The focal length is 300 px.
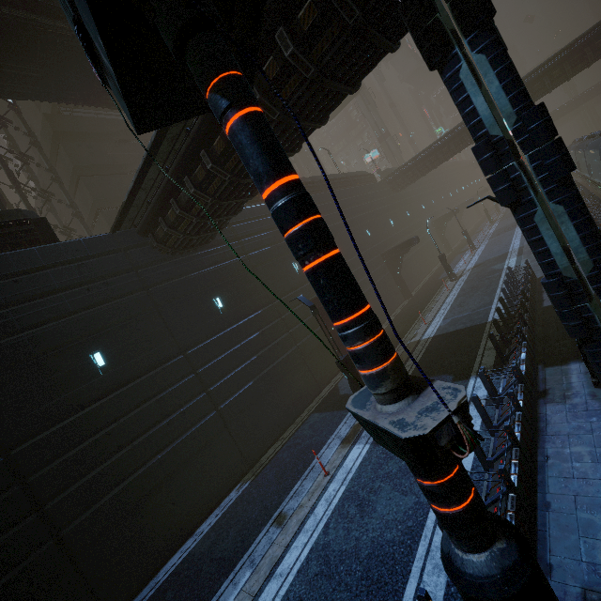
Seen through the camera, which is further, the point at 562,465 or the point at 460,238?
the point at 460,238

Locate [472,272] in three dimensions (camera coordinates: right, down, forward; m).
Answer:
(14.21, -2.28, 24.78)

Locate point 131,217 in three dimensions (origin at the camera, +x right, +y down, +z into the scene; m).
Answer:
(-7.24, -3.57, 12.90)

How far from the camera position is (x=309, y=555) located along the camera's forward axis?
7.54 m

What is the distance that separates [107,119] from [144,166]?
75.1 ft

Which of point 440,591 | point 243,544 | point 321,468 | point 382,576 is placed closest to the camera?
point 440,591

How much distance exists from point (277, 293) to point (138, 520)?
11932 mm

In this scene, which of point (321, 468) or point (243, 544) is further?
point (321, 468)

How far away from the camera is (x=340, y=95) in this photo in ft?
27.8

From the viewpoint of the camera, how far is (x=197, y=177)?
10.1 metres

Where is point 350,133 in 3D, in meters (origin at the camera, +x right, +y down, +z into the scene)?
(12.67, -42.05, 75.81)

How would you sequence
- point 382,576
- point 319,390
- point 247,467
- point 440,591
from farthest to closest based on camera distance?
point 319,390 > point 247,467 > point 382,576 > point 440,591

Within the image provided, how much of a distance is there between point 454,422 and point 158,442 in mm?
12408

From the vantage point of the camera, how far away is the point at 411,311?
77.5ft

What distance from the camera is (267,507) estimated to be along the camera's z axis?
33.5ft

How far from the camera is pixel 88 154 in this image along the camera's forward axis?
953 inches

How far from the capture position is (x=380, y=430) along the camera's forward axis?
5.99ft

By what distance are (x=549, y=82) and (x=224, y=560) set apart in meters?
38.1

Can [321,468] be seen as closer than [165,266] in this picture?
Yes

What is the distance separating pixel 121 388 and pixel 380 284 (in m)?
21.0

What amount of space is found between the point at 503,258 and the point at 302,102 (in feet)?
74.5

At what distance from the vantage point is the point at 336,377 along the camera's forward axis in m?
18.5

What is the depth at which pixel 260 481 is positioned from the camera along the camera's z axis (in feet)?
39.3
